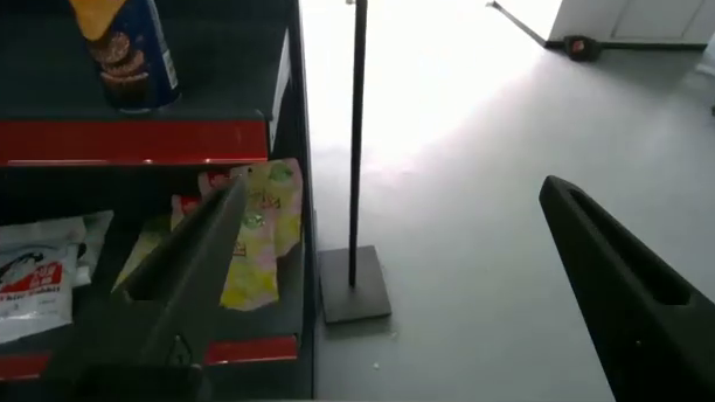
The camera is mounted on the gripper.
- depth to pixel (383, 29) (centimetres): 300.8
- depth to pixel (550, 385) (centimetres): 117.0
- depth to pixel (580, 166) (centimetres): 199.7
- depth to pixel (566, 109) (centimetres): 239.1
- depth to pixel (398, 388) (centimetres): 113.6
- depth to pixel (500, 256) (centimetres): 152.8
